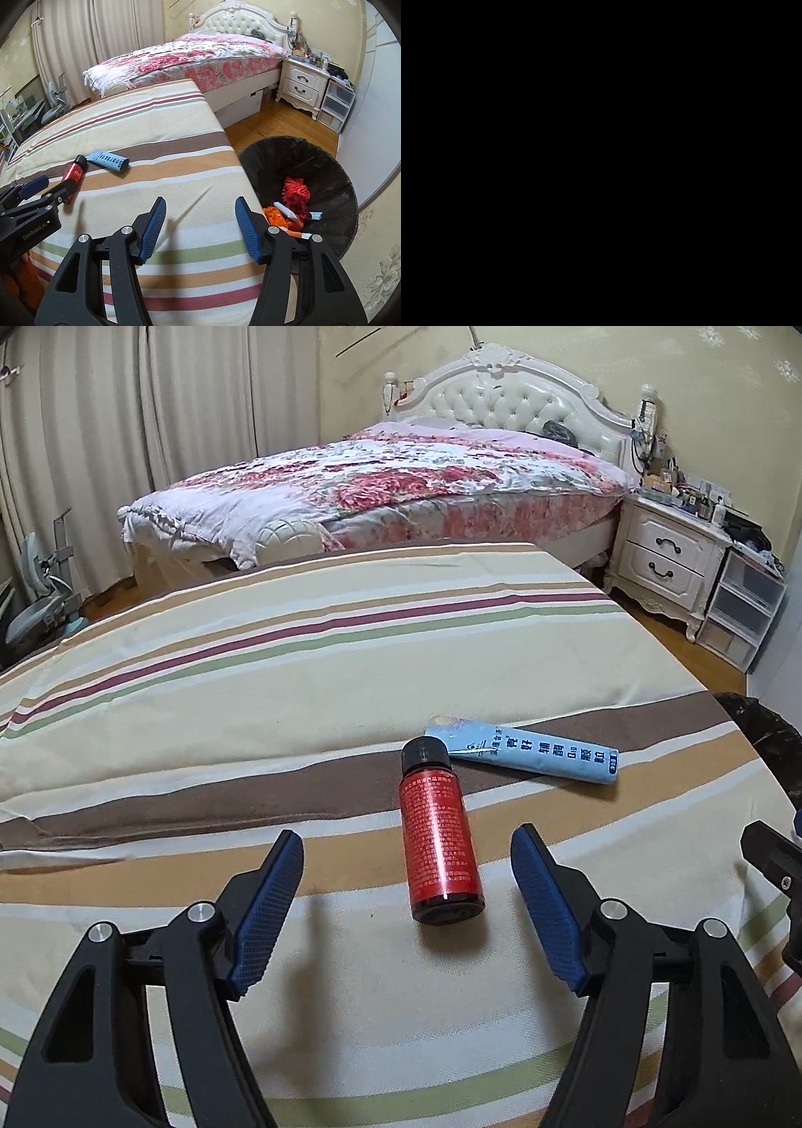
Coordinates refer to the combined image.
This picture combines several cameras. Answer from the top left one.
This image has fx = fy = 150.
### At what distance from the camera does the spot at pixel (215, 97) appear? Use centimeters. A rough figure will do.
91

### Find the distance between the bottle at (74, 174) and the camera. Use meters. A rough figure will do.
0.15

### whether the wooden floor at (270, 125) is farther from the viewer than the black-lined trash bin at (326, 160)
yes

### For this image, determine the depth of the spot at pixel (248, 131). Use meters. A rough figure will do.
1.21

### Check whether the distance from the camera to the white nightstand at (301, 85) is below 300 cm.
yes

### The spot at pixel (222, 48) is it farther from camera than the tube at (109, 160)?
yes

